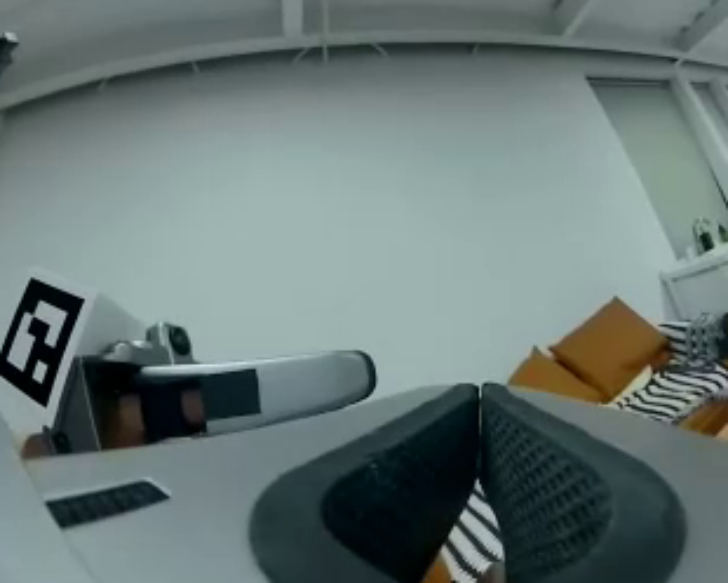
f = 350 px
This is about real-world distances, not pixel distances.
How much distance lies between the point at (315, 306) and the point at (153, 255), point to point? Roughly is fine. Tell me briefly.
Just about 0.8m.
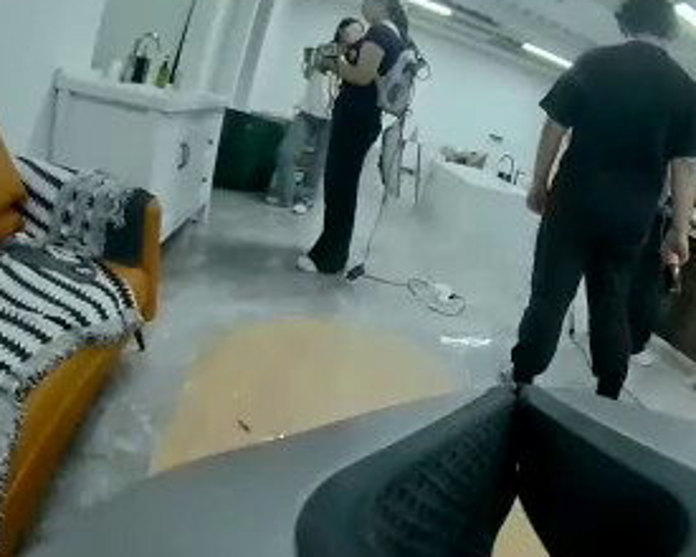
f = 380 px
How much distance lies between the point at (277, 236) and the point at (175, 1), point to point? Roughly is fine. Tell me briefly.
Just about 2.0m.
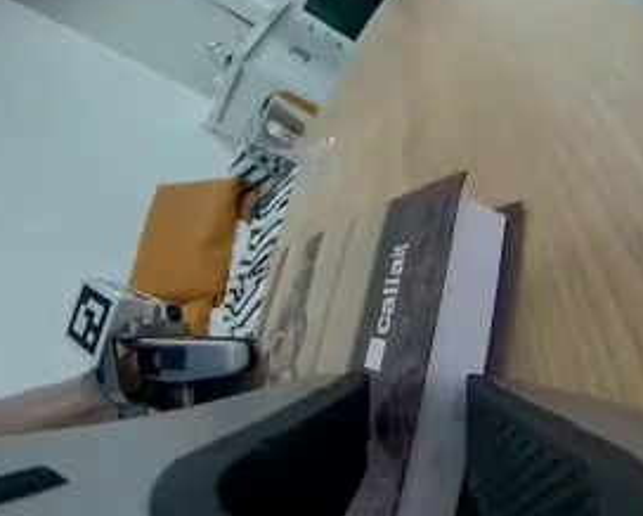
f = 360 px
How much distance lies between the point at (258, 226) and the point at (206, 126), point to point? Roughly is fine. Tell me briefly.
Just about 1.0m.
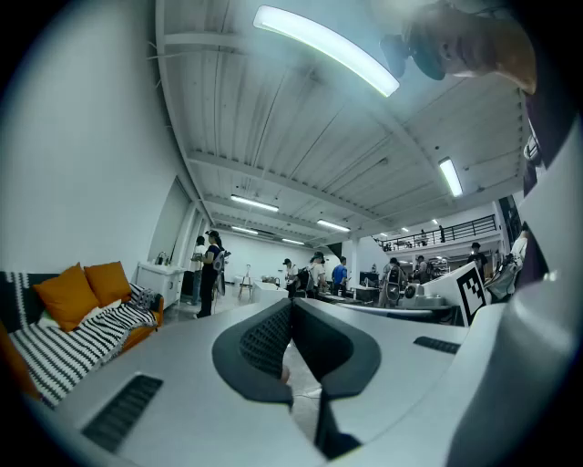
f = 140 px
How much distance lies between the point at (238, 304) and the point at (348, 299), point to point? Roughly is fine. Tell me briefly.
Just about 3.2m.
